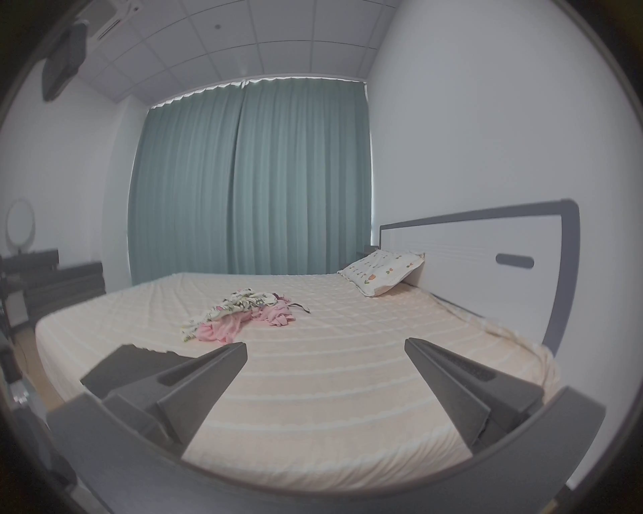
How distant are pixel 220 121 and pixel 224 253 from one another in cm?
166.0

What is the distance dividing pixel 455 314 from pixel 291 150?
6.756 ft

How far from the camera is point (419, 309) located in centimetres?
73.7

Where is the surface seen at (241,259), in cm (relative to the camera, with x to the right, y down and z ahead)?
(-88.8, 2.0, 183.1)

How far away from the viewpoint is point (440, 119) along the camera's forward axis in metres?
0.689

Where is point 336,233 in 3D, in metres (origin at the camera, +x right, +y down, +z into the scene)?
(0.174, -0.265, 1.911)

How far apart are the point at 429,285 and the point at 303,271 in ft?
4.327

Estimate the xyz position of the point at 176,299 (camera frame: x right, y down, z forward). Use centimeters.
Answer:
(-80.3, 23.3, 77.7)

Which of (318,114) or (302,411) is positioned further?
(318,114)

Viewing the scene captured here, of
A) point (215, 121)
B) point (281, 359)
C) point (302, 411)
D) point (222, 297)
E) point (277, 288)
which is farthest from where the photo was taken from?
point (215, 121)

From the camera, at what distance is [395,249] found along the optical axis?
128.8cm

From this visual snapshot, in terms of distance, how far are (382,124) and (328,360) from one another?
6.566 feet

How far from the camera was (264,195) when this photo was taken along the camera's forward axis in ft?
5.853

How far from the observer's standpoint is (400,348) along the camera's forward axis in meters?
0.460

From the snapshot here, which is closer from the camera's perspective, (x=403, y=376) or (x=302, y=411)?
(x=302, y=411)

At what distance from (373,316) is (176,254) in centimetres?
227.1

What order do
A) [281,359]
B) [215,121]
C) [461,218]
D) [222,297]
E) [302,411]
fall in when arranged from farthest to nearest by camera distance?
[215,121], [222,297], [461,218], [281,359], [302,411]

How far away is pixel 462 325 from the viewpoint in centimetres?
53.4

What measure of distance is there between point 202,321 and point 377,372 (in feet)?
1.976

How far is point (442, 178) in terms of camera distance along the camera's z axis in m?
0.769

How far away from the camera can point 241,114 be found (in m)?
1.635

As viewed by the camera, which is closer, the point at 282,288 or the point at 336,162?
the point at 282,288

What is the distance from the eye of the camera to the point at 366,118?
5.741 ft
